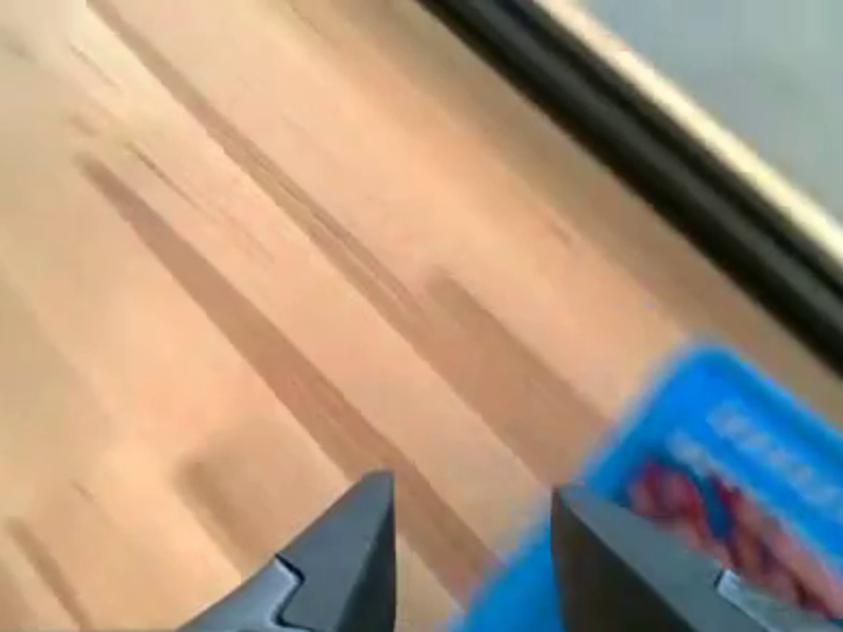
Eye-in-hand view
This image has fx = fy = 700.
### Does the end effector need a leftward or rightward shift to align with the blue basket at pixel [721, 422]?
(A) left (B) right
B

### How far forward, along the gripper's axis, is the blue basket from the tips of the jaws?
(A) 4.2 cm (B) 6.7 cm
B

